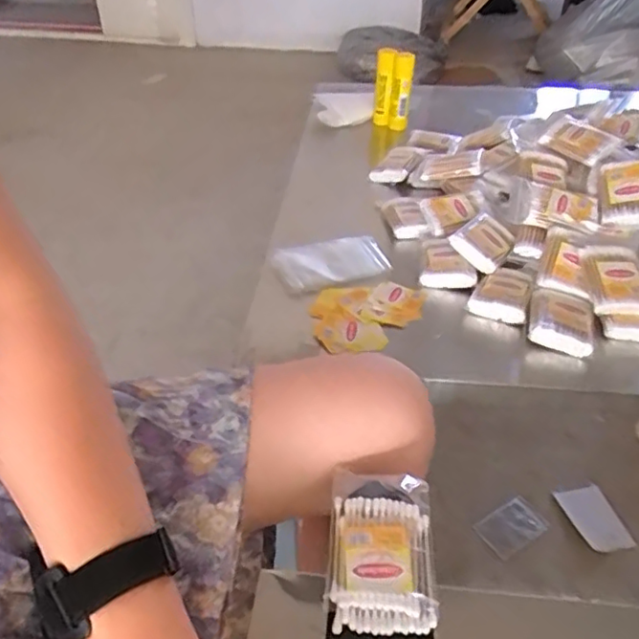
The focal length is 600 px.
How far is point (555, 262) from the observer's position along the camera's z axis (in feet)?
1.953

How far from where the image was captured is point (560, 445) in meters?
1.046

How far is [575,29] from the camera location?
2.196 meters

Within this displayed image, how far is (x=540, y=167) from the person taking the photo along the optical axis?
68.7cm

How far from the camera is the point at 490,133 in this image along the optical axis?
2.709ft

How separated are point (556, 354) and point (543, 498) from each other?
523 millimetres

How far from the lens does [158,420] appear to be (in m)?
0.389

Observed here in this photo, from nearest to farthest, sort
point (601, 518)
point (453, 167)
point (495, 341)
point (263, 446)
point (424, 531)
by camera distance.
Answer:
point (424, 531) < point (263, 446) < point (495, 341) < point (453, 167) < point (601, 518)

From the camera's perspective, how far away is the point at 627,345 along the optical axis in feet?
1.820

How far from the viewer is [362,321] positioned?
566 mm

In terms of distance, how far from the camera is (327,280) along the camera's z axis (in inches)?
24.42

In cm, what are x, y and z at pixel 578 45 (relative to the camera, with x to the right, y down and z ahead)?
(97.0, -102.7, 224.8)

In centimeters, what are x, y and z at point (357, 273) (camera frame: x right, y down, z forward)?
(4.0, -4.9, 63.5)

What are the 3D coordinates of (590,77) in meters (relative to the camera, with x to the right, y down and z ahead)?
(0.989, -0.885, 2.189)

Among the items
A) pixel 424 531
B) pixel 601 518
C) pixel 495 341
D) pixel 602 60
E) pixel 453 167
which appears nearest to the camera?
pixel 424 531

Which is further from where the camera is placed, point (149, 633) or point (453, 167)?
point (453, 167)

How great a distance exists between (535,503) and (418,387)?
2.025ft

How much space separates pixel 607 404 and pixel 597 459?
10.4 centimetres

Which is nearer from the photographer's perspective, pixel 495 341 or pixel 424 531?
pixel 424 531

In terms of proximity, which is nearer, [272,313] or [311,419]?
[311,419]

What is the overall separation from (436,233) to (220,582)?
1.474 feet

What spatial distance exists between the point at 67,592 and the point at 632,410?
100.8cm

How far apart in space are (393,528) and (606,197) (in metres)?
0.452
